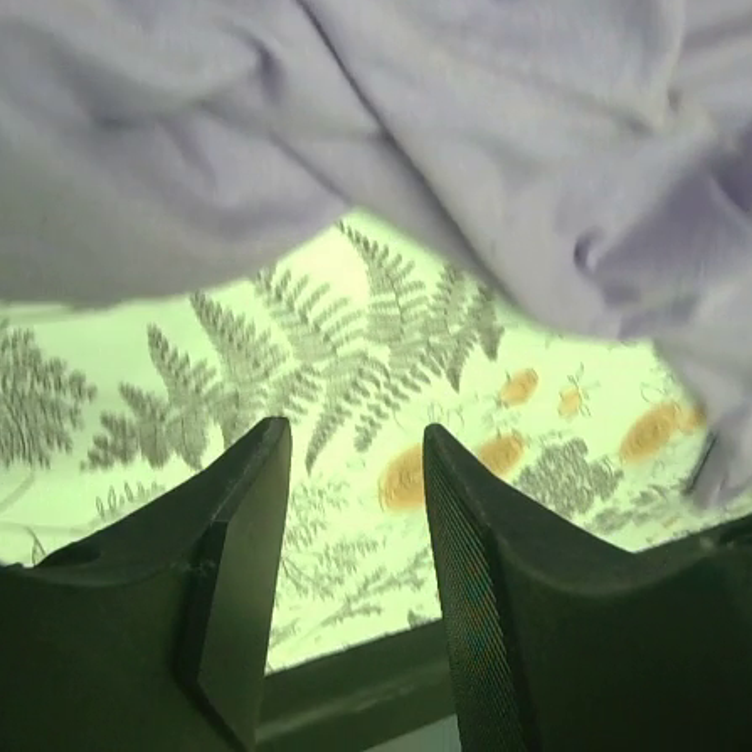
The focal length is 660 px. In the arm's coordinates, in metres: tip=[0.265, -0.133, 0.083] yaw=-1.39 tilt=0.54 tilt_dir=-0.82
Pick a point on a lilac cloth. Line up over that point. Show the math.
Lilac cloth: pixel (651, 137)
Spot straight below the gripper: (250, 300)
Offset right in the image ≈ 0.148 m
Offset up in the image ≈ 0.033 m
Image right, in the arm's axes = (cos(yaw), sin(yaw)) = (cos(-1.39), sin(-1.39)) = (0.180, -0.984)
Image up, in the arm's axes = (-sin(yaw), cos(yaw)) = (0.984, 0.180)
Move = offset right × image right + offset up × image up = 0.148 × (0.180, -0.984) + 0.033 × (0.984, 0.180) = (0.059, -0.140) m
Goal = tip + move = (0.265, -0.133) + (0.059, -0.140) = (0.324, -0.273) m
Distance to move = √(0.059² + (-0.140)²) = 0.152 m
Lined up before the move (within 0.02 m)? 0.152 ≥ 0.02, so no
